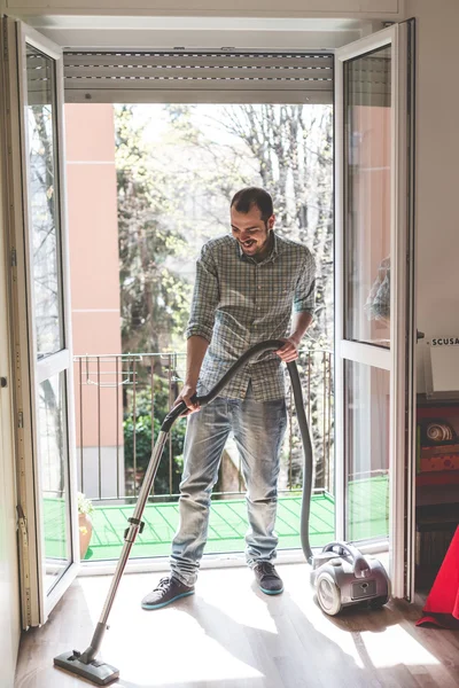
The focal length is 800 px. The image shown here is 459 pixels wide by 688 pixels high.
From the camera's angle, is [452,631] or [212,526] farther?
[212,526]

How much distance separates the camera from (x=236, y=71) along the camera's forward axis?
11.3 feet

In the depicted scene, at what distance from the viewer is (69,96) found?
340cm

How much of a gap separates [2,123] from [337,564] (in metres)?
2.01

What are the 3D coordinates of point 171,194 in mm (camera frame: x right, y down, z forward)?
(-633, -1635, 8719)

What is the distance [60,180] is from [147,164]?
5626mm

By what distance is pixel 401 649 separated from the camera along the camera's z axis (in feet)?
8.89

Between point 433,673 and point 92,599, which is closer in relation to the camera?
point 433,673

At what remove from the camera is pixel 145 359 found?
899 cm

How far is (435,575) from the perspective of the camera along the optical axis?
3293 mm

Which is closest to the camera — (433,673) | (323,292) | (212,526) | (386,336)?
(433,673)

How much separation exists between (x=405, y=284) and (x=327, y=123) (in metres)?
5.04

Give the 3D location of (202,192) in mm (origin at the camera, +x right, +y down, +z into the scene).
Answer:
(-290, -1635, 8586)

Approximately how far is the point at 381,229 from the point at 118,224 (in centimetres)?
609

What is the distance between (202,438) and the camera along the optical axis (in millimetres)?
3135

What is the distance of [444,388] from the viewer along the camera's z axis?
3.33 metres

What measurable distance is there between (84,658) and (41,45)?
2.18 metres

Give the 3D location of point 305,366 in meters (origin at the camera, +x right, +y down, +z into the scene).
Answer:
(0.76, 0.22, 7.95)

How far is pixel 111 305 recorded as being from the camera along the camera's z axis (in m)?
8.41

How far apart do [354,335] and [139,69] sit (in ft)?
4.74

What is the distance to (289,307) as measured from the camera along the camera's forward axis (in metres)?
3.16

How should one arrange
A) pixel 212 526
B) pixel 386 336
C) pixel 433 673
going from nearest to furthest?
pixel 433 673, pixel 386 336, pixel 212 526
